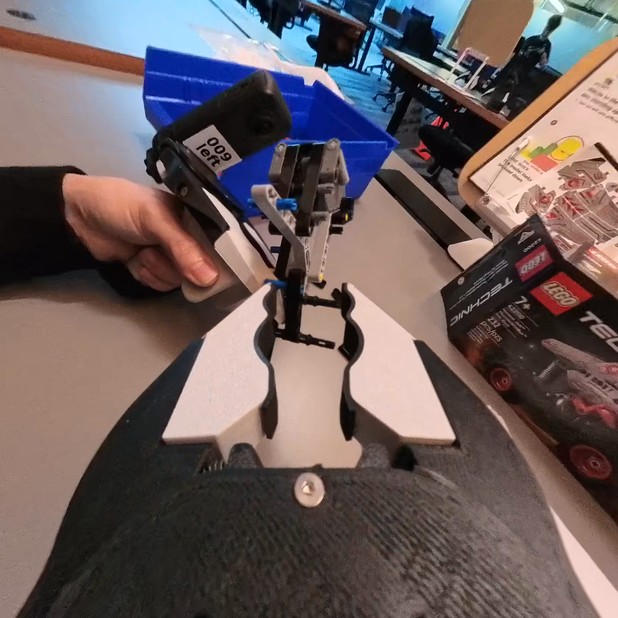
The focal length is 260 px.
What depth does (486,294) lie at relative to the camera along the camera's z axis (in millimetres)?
295

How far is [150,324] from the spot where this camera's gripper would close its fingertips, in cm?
15.4

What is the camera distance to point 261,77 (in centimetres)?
18.1

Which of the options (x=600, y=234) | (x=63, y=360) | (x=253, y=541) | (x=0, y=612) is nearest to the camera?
(x=253, y=541)

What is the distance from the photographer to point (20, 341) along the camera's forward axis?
0.184 metres

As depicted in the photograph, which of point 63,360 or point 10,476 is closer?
point 10,476

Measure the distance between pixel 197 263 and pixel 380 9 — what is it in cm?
726.6

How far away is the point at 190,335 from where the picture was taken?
22.6 centimetres

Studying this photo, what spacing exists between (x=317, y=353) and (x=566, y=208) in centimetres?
35.2

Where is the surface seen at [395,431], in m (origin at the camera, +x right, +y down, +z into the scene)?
(0.021, 0.030, 0.064)

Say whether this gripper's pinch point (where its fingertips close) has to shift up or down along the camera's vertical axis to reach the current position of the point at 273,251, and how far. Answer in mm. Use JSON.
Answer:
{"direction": "up", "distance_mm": 25}

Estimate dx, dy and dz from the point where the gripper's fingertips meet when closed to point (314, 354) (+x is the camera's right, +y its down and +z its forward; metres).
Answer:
(0.006, 0.059, 0.102)

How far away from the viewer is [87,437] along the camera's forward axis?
16.6 centimetres

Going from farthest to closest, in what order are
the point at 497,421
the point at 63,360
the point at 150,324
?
1. the point at 150,324
2. the point at 63,360
3. the point at 497,421

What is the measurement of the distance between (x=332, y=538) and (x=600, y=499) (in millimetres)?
380

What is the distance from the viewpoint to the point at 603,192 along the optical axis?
29.8cm

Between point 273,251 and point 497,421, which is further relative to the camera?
point 273,251

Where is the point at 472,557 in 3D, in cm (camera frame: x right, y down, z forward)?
(2.6, 4.0, 4.2)

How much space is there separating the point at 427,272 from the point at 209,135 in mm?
338

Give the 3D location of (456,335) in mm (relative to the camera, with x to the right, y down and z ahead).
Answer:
(180, 32, 317)

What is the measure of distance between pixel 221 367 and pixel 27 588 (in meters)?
0.168

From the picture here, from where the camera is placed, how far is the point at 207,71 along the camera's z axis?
357 millimetres

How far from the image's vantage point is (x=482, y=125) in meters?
1.490

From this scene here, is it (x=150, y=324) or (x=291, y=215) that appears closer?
(x=291, y=215)

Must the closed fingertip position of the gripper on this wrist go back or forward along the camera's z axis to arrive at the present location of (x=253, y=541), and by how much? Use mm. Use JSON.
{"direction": "back", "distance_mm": 110}

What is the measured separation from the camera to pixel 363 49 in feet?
15.801

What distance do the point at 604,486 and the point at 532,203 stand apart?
313mm
